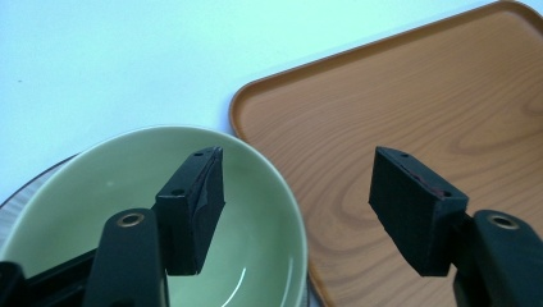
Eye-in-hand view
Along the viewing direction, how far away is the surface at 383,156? 9 cm
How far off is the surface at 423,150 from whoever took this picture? 24 cm
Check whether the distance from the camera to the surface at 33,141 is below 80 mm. No
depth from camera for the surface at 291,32 27 cm
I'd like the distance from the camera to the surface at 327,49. 27 cm
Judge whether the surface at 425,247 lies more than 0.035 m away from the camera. Yes
